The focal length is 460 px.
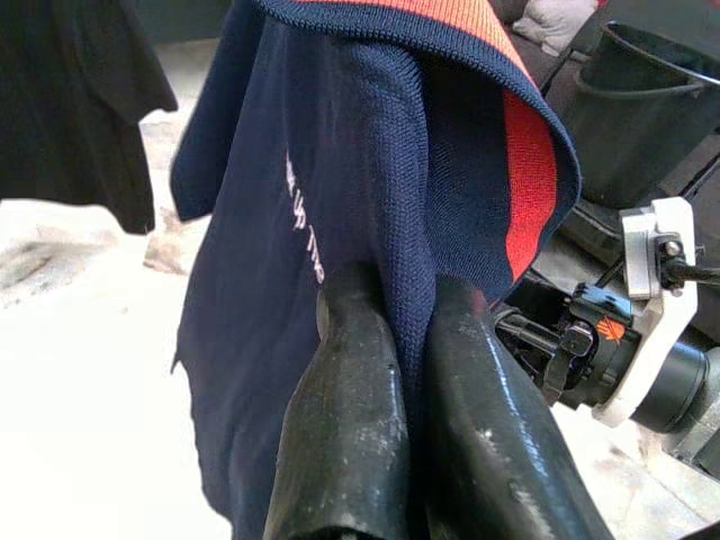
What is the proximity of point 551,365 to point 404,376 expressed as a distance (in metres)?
0.190

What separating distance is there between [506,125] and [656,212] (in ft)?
0.466

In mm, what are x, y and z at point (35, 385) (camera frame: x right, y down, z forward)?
(-607, 212, 841)

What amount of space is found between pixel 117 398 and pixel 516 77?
3.145 feet

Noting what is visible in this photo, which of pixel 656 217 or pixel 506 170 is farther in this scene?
pixel 656 217

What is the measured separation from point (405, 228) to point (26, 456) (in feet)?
3.135

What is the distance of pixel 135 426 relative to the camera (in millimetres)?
830

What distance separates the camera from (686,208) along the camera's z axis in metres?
0.196

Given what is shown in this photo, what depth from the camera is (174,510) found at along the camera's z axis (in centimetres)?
76.1

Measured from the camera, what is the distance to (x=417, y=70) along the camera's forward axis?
0.079 meters

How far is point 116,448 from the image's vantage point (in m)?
0.801

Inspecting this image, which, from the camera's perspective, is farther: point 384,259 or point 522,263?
point 522,263

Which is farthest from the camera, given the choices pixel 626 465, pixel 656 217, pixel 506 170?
pixel 626 465

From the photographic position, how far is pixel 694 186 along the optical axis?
904mm

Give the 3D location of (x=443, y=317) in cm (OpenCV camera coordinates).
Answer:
(1.2, 0.7, 7.1)

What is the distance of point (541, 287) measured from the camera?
0.820 ft

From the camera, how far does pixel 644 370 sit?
0.221 metres

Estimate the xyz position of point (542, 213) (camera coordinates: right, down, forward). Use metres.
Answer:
(0.043, -0.014, 0.111)

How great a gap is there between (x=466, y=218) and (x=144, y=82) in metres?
0.774

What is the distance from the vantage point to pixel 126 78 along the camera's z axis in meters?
0.719

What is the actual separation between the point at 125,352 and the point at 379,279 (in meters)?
0.977

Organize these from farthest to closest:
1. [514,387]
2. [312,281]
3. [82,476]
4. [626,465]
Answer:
1. [626,465]
2. [82,476]
3. [312,281]
4. [514,387]

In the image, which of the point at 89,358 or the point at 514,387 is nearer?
the point at 514,387
